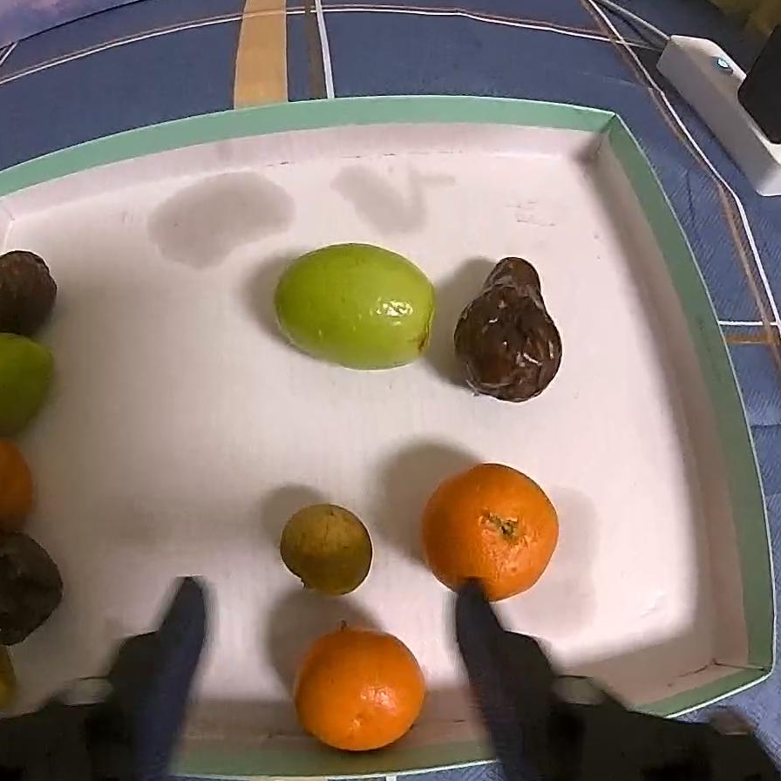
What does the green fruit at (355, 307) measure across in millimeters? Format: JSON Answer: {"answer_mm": 48}
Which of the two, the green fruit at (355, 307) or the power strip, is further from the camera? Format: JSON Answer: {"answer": "power strip"}
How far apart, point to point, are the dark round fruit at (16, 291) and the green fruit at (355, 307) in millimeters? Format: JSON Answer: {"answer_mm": 126}
